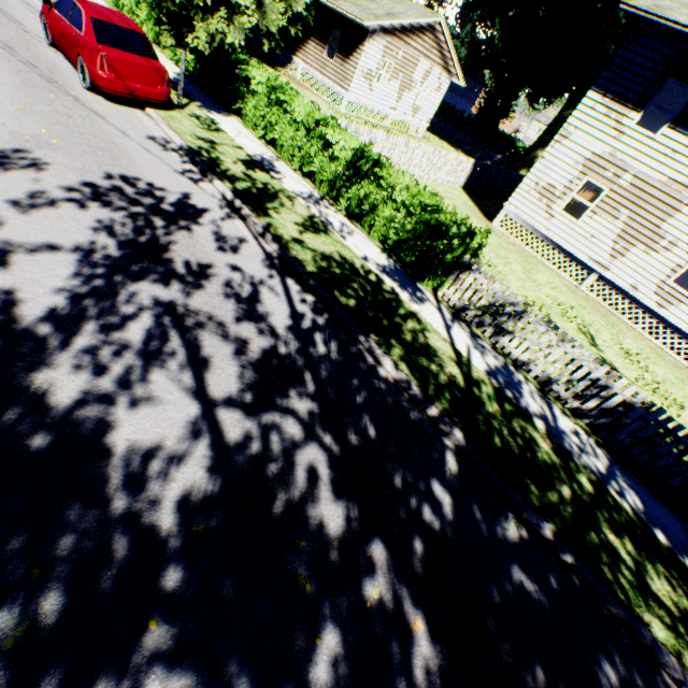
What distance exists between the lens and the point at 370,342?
6.26 metres

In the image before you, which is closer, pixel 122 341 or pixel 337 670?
pixel 337 670

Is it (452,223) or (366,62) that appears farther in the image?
(366,62)

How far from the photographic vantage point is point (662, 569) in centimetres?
526

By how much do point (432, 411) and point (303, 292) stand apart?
324 cm

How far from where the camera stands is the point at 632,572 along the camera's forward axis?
16.3 ft

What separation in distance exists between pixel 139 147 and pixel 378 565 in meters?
9.75

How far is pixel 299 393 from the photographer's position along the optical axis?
4910 mm

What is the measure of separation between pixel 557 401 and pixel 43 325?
902 centimetres

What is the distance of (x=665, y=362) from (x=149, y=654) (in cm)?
1733

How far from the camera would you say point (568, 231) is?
15.1 metres

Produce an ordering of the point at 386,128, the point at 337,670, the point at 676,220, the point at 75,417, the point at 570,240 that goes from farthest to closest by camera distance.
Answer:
the point at 386,128, the point at 570,240, the point at 676,220, the point at 75,417, the point at 337,670

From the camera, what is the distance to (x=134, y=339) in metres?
4.43

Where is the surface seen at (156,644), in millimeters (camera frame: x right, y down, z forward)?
(-1442, 2310, 2645)

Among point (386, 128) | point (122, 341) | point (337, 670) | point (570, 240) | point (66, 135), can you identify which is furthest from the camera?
point (386, 128)

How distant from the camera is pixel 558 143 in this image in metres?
14.6

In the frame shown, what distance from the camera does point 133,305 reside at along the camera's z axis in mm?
4801

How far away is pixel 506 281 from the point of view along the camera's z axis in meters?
12.2

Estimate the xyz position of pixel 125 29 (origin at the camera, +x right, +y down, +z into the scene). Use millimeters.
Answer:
(-5654, -8127, 8891)

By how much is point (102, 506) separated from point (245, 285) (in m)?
3.96

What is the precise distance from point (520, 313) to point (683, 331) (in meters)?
11.0

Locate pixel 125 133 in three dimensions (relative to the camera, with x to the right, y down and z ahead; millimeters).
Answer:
(-5261, -5055, 8273)
